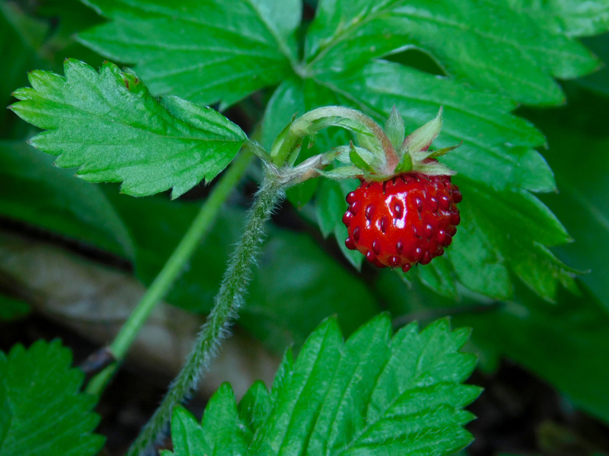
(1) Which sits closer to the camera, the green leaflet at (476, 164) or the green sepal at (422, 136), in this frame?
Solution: the green sepal
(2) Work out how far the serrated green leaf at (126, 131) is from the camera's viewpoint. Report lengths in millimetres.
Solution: 83 mm
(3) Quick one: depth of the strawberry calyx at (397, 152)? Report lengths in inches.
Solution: 3.3 in
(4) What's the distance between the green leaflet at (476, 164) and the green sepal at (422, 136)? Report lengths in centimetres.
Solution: 2.2 cm
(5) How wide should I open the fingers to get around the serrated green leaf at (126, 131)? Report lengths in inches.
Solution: 0.4 in
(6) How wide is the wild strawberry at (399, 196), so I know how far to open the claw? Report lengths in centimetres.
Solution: 1.1 cm
